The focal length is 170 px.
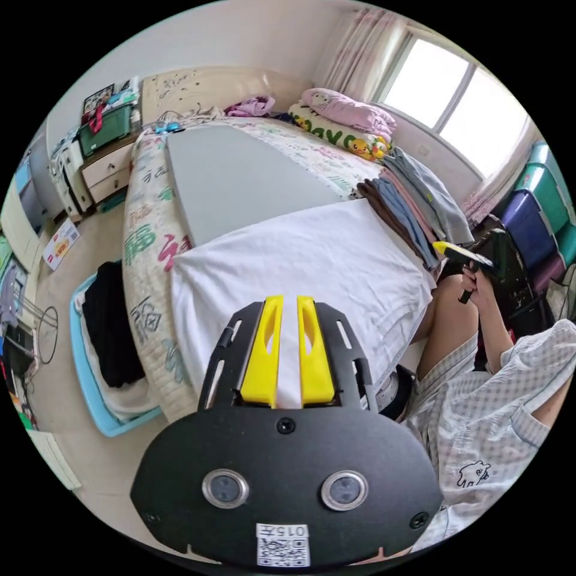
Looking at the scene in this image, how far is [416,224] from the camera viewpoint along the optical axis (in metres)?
0.446

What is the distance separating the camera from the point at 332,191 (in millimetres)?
498

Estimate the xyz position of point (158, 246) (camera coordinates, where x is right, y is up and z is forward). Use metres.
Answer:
(-0.270, 0.096, 0.272)

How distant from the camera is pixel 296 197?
42.1cm

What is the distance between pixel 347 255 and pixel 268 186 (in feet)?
0.980

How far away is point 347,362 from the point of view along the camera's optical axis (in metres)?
0.072

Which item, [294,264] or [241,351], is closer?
[241,351]

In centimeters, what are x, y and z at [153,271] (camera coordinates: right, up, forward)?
(-25.3, 4.0, 24.7)

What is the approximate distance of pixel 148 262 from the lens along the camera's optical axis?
0.828ft

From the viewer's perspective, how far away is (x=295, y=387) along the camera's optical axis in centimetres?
20.8

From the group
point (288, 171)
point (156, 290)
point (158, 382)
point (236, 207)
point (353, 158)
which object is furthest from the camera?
point (353, 158)

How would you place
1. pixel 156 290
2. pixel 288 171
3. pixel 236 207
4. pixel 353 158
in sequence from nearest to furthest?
1. pixel 156 290
2. pixel 236 207
3. pixel 288 171
4. pixel 353 158

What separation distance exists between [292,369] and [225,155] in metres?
0.741

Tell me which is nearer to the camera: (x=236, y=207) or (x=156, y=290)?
(x=156, y=290)

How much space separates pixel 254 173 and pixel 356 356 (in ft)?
1.888

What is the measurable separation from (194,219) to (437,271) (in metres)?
0.754

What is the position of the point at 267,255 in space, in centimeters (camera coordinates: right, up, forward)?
(-4.0, 6.4, 28.2)

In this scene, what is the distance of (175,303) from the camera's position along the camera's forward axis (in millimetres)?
231

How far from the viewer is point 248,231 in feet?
0.959

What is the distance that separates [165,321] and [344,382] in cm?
26.3

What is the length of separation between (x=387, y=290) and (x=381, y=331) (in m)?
0.106

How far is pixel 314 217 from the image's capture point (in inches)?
14.60

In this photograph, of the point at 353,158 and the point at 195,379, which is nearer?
the point at 195,379
